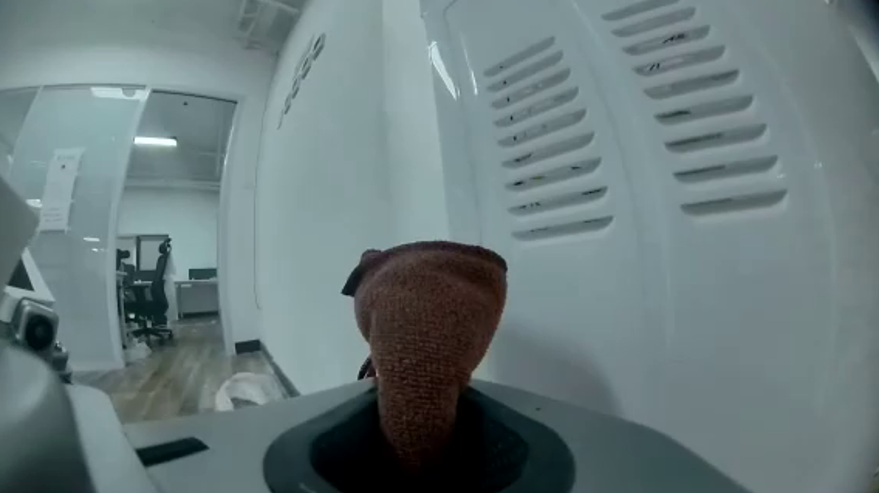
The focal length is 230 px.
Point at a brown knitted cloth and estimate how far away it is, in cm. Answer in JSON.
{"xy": [429, 302], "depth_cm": 7.3}
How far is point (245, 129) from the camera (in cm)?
161.3
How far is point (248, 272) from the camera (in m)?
1.587
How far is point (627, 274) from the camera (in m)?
0.077
